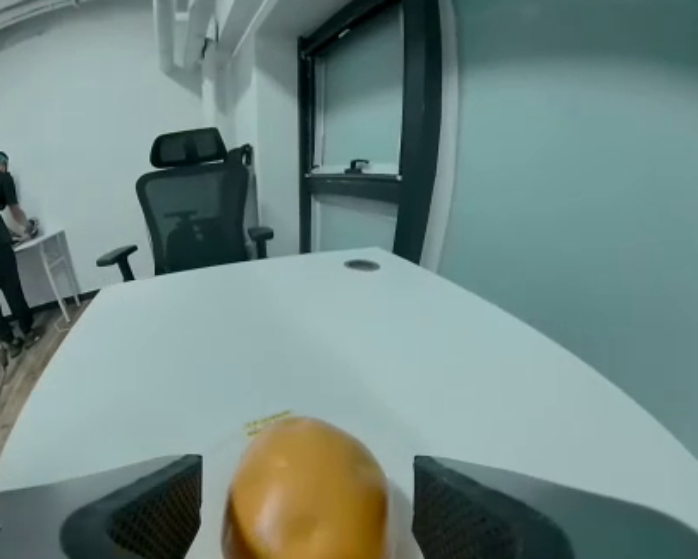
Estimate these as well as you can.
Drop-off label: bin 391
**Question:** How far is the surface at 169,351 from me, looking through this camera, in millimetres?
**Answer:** 224

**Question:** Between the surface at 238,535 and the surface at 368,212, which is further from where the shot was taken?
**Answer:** surface at 368,212

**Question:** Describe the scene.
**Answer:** A rounded orange object sits between two dark gripper fingers over a white table. Beyond the table are an office chair and a dark-framed window, with a frosted panel on the right. At the far left, someone in dark clothes stands by a small white table.

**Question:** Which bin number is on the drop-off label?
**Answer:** The drop-off label says bin 391.

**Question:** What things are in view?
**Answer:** A rounded orange object, gripper fingers, a white table, a black office chair, a window, a small side table and a person are in view.

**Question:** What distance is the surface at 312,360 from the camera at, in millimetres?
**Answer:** 243

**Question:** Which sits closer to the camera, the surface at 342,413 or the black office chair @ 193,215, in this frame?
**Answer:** surface at 342,413

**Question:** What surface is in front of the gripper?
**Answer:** A white tabletop.

